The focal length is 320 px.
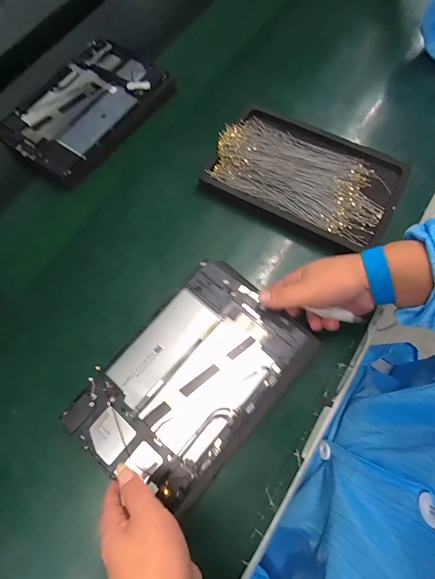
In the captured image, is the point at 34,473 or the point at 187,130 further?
the point at 187,130

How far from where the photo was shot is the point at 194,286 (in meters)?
0.371

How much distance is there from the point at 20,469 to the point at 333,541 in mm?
310

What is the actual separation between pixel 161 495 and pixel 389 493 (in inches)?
7.99

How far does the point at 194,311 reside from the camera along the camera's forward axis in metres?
0.364

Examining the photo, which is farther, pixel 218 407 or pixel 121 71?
pixel 121 71

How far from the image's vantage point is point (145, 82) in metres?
0.486

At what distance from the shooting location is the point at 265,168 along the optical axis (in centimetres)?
42.5

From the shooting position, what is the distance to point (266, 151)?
1.420 feet

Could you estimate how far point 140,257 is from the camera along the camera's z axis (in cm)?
41.5

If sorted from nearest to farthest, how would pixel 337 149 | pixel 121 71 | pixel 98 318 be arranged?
1. pixel 98 318
2. pixel 337 149
3. pixel 121 71

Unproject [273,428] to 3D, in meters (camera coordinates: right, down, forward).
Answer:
(0.060, 0.149, 0.342)

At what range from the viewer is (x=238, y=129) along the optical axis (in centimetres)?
44.9

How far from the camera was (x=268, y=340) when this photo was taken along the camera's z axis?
0.346 meters

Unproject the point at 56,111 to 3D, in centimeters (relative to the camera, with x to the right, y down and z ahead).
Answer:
(-24.4, -27.0, 48.4)

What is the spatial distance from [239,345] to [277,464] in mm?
129

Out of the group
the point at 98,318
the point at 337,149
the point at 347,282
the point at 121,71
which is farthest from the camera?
the point at 121,71

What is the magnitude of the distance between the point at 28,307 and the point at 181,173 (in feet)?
0.877

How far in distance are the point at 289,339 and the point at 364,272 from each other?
10.5 cm

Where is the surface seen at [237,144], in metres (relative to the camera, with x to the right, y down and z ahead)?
(0.027, -0.198, 0.435)

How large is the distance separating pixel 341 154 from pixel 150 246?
0.961 ft

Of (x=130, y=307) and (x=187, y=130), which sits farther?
(x=187, y=130)

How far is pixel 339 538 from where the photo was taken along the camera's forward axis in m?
0.238
